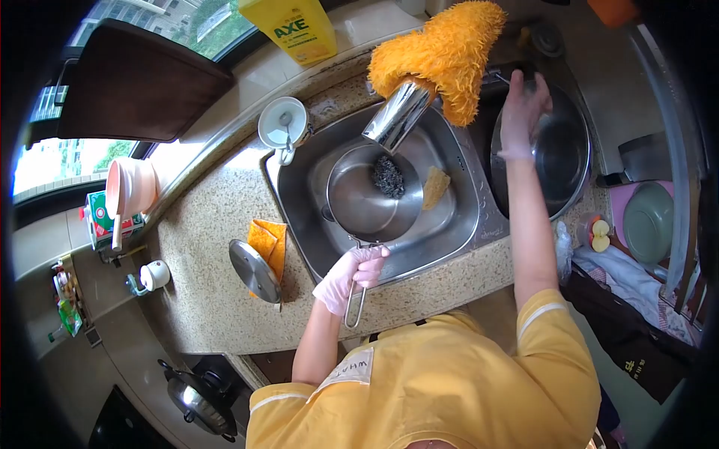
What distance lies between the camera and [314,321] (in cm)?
37.3

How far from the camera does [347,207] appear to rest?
0.503 metres

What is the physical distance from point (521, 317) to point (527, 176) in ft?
0.641

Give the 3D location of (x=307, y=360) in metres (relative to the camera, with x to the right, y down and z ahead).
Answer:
(-0.099, 0.226, 0.348)

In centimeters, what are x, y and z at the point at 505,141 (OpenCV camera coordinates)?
(20.8, -13.3, 27.5)

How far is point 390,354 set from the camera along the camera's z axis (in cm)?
30.7

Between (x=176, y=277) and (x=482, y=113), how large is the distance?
1128 mm

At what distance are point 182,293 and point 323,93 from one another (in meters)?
0.810

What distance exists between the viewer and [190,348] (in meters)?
0.716

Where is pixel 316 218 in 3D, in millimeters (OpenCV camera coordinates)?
(-139, -37, 656)

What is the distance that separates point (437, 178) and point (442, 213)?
0.107m

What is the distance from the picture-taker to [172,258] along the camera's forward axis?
597 millimetres

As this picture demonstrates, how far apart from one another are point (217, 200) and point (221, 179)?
0.058 metres

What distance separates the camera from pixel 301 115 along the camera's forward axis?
0.402 meters

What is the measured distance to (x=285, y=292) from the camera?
0.532 metres

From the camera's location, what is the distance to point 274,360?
822mm

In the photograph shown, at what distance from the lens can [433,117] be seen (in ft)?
1.815

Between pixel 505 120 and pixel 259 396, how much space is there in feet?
1.867
